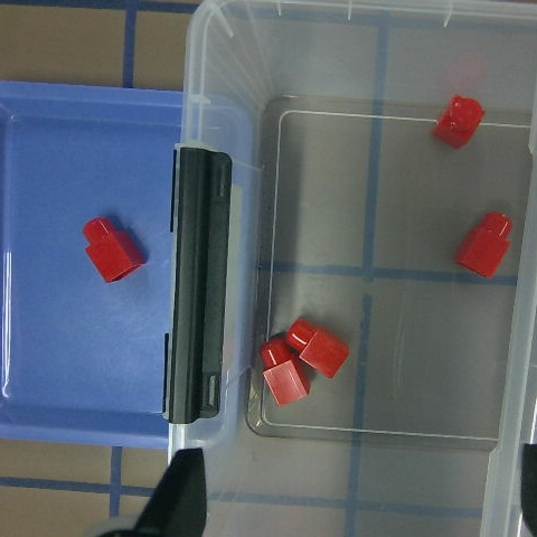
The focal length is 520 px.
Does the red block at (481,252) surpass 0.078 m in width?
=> no
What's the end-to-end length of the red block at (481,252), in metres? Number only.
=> 0.057
